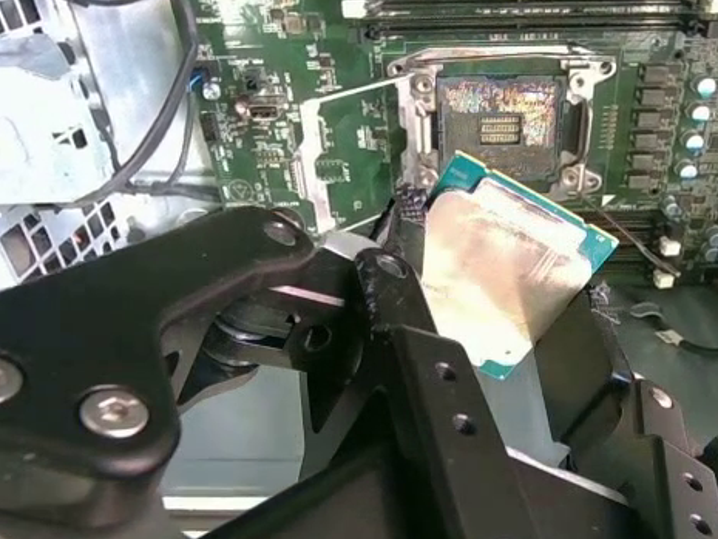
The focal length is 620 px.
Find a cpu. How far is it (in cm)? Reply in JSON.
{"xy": [510, 271], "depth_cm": 14.2}
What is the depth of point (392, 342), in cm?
9.1
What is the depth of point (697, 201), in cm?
31.2
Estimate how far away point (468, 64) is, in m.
0.27
